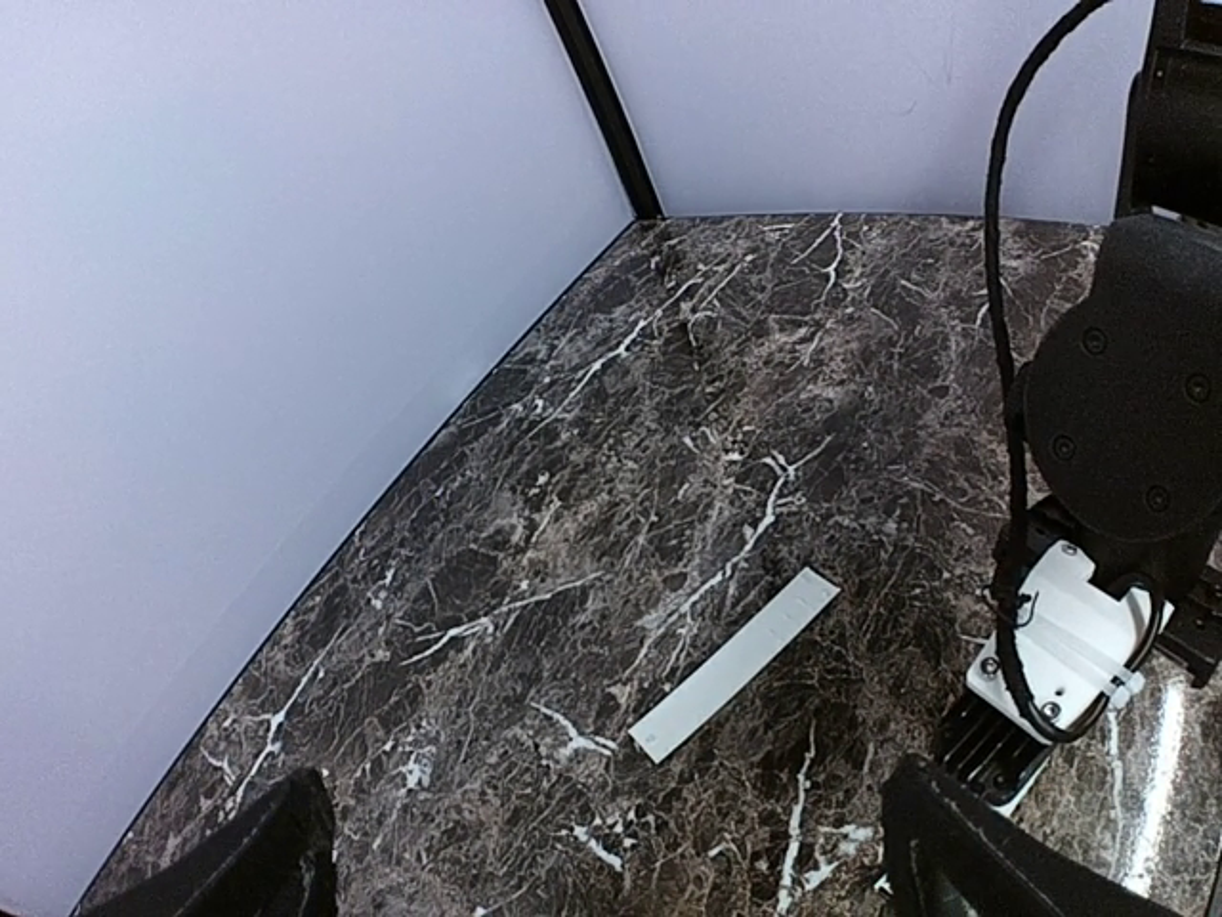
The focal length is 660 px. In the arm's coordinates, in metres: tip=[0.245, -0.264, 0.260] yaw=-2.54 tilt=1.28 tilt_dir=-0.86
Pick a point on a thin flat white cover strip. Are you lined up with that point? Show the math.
Thin flat white cover strip: pixel (736, 665)
Going straight down, the gripper lands: below the image
Offset right in the image ≈ -0.010 m
Offset up in the image ≈ 0.161 m
Image right, in the arm's axes = (cos(yaw), sin(yaw)) = (cos(-2.54), sin(-2.54)) = (-0.824, -0.566)
Image up, in the arm's axes = (-sin(yaw), cos(yaw)) = (0.566, -0.824)
Move = offset right × image right + offset up × image up = -0.010 × (-0.824, -0.566) + 0.161 × (0.566, -0.824) = (0.099, -0.127) m
New position = tip + move = (0.245, -0.264) + (0.099, -0.127) = (0.344, -0.391) m
Distance to move = √(0.099² + (-0.127)²) = 0.161 m
Lined up (within 0.02 m)? 0.161 ≥ 0.02, so no
